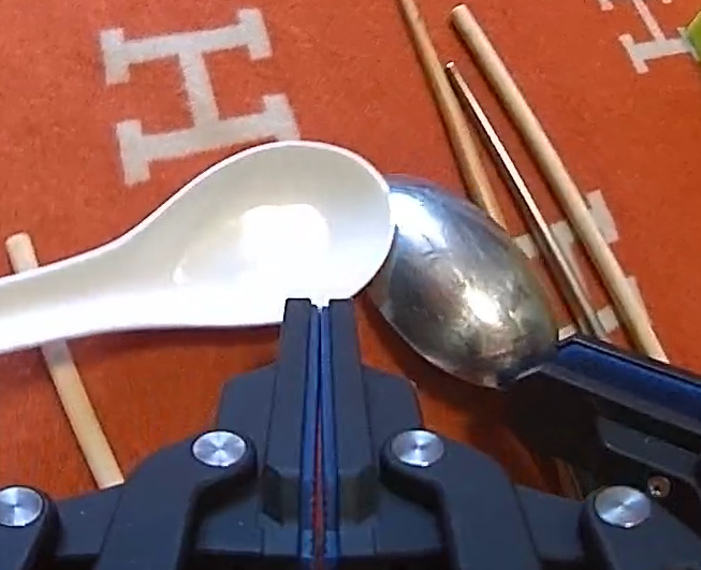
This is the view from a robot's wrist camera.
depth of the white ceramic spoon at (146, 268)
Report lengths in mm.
136 mm or so.
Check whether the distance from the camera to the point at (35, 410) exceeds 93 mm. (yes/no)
Yes.
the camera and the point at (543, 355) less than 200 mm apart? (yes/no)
Yes.
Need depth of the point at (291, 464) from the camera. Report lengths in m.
0.082 m or so.
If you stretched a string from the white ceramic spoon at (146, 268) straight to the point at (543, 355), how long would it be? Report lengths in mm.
It's about 89 mm.
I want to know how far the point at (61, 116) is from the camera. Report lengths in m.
Around 0.145 m.
